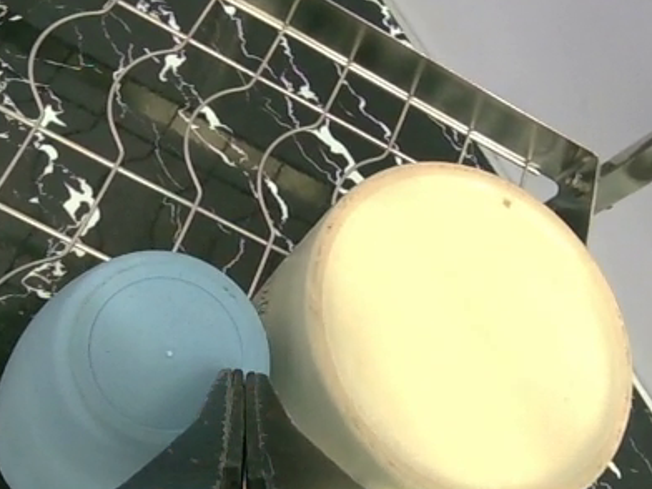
**Is point (607, 308) further away from the camera than point (82, 328)?
[A] No
[B] Yes**
B

**In this image, which is closer: point (248, 315) or point (261, 42)?
[A] point (261, 42)
[B] point (248, 315)**
B

**Guess how far point (320, 185) is from the lens.
[A] 22.6cm
[B] 37.9cm**
B

**Is point (278, 218) nearer to the camera than point (581, 345), or the other way round?
[A] point (581, 345)
[B] point (278, 218)**
A

**How far apart are point (278, 218) and point (261, 42) in real space, point to point?
[A] 11.8cm
[B] 6.0cm**
A

**Taking depth into account, what's the distance between point (607, 308) and point (581, 345), in cm?**
1.8cm

**How far from point (82, 328) is point (248, 315)?
[A] 17.8cm
[B] 11.0cm
[C] 6.7cm
[D] 4.1cm**
D

